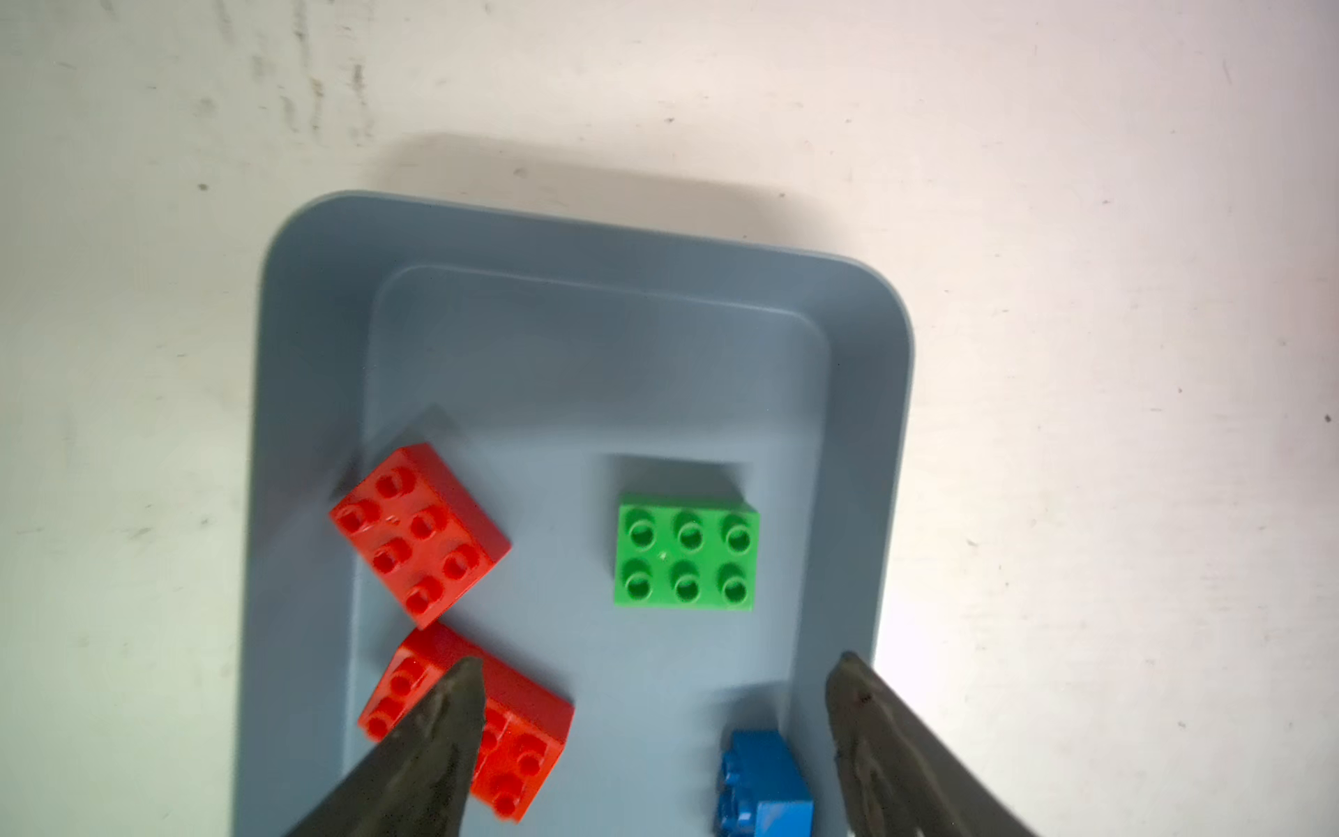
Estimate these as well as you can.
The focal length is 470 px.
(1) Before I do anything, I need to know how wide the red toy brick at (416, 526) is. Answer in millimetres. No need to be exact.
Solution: 46mm.
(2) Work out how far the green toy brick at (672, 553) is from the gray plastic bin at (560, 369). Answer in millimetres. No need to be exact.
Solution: 74mm.
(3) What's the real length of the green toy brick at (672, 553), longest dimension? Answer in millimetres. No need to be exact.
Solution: 48mm.
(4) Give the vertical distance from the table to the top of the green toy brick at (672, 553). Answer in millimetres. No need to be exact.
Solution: 25mm.
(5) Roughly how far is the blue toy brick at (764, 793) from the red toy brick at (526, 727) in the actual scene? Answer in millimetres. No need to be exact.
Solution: 83mm.
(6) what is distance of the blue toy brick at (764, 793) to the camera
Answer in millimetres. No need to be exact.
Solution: 158mm.
